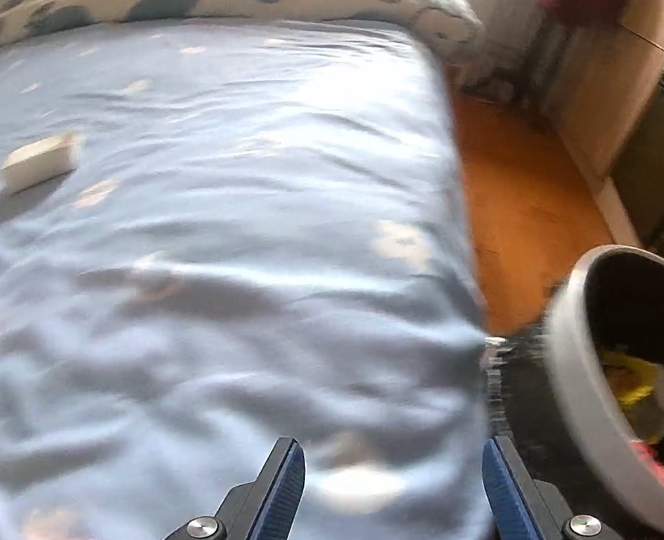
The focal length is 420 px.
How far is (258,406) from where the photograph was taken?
7.00 inches

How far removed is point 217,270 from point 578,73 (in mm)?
2175

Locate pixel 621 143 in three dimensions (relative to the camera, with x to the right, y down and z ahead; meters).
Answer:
(1.078, -0.544, 1.291)

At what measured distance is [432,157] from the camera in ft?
1.254

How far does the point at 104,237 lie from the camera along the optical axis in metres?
0.254

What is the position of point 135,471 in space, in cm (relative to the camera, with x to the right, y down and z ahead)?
(-8.7, 8.0, 15.0)

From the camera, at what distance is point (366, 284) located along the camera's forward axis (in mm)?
238

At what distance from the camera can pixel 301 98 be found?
424 millimetres

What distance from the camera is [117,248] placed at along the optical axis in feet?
0.794

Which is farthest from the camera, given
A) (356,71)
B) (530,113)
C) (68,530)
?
(530,113)

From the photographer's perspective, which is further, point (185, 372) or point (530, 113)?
point (530, 113)

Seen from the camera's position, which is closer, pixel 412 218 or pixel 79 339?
pixel 79 339

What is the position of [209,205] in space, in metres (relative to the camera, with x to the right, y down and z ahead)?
(-0.081, -0.044, 0.268)

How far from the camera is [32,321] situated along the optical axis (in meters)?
0.200

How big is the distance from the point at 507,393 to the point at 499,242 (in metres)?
1.038

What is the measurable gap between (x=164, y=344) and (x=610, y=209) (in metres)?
1.627

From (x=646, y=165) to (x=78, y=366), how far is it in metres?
1.576

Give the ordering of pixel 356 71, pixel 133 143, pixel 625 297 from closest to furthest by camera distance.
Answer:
pixel 625 297
pixel 133 143
pixel 356 71

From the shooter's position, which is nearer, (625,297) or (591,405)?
(591,405)

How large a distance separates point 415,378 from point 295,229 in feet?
0.377

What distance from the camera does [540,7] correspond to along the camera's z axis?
160.5 centimetres

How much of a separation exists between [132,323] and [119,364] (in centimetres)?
2.4

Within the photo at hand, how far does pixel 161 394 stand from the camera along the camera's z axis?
0.579ft
